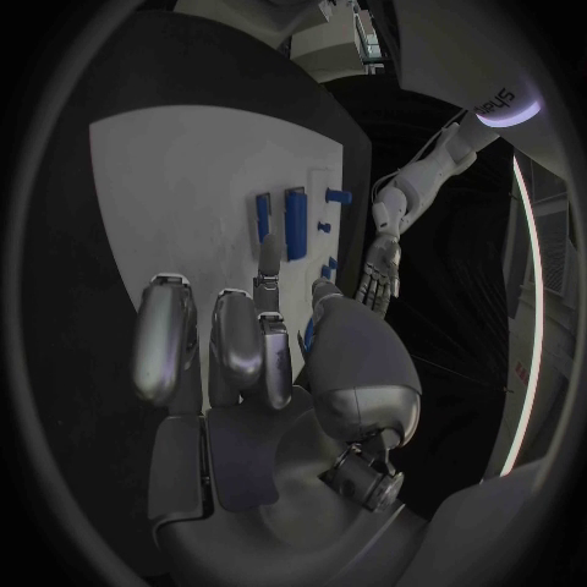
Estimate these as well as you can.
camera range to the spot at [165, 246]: 9.3 centimetres
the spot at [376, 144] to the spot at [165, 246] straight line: 135.5 centimetres
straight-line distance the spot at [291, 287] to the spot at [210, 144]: 18.2 centimetres
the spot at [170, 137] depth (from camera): 7.3 centimetres
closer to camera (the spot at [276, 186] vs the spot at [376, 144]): the spot at [276, 186]
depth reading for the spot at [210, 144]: 9.8 centimetres
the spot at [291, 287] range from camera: 24.6 centimetres
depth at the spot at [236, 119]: 10.6 centimetres
